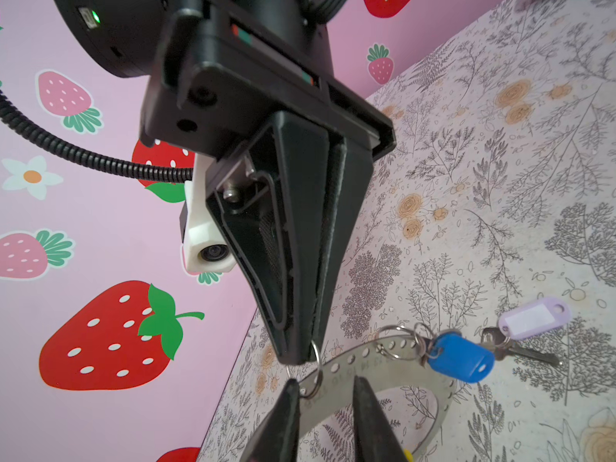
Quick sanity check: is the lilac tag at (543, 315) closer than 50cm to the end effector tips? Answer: yes
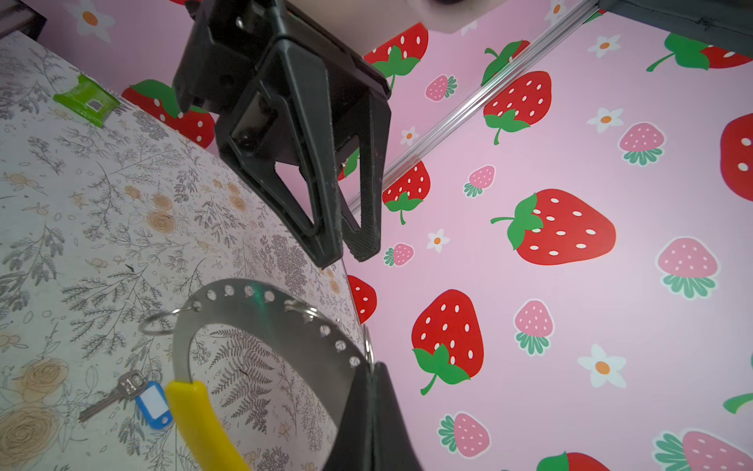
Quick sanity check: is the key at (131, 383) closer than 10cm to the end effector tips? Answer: no
